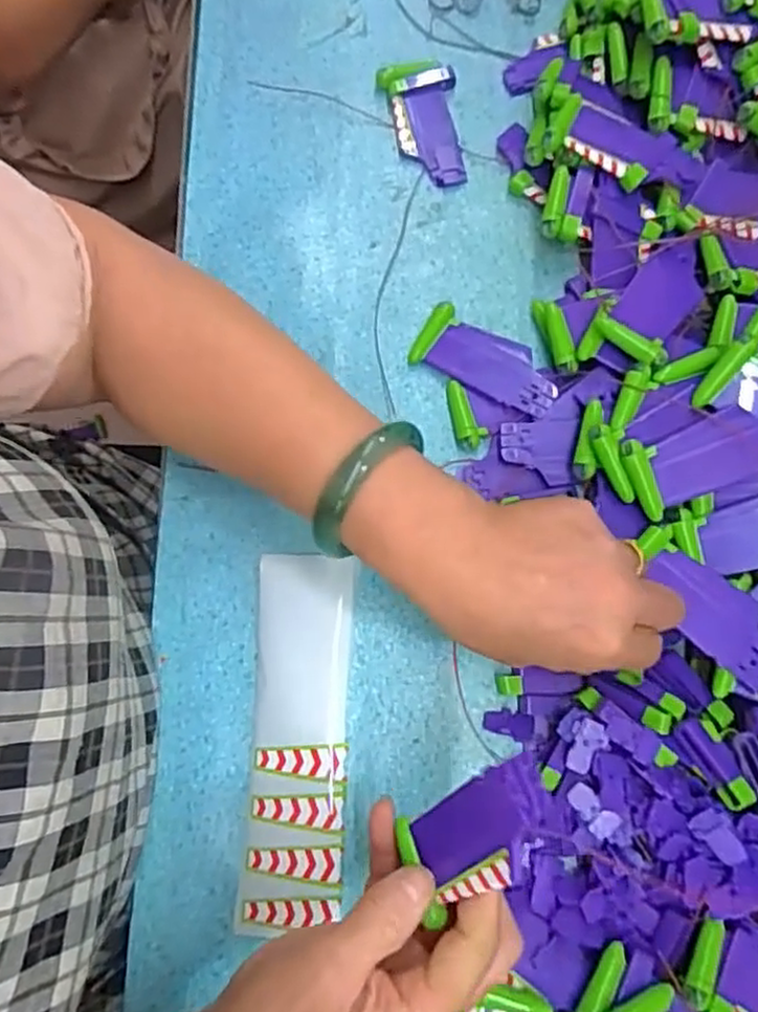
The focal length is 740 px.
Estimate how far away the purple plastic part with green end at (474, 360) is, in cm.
43.6
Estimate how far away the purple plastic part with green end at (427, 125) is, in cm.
48.1
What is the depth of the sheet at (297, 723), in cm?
39.1
